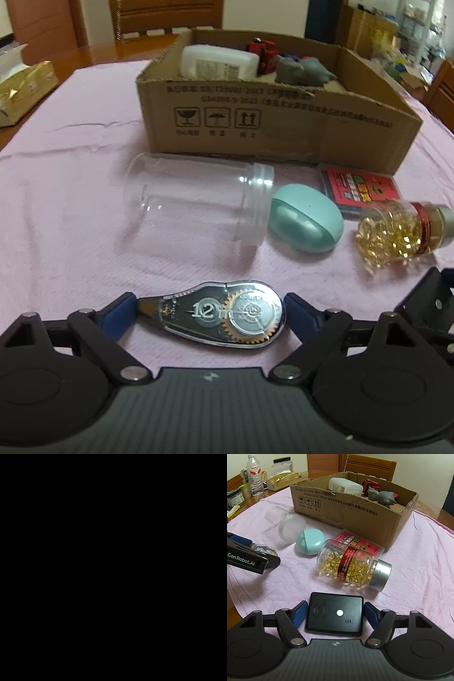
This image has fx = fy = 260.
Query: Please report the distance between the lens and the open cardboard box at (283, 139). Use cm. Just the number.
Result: 20.6
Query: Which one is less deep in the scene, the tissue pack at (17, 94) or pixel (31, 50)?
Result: tissue pack at (17, 94)
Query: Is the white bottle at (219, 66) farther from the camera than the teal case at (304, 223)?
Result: yes
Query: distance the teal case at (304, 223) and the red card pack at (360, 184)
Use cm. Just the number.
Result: 8.7
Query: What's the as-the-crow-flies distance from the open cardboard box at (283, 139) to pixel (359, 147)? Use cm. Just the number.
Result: 7.1
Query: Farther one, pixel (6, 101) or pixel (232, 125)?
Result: pixel (6, 101)
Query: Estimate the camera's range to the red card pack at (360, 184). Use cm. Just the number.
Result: 20.9
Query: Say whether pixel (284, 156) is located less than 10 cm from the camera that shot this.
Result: no
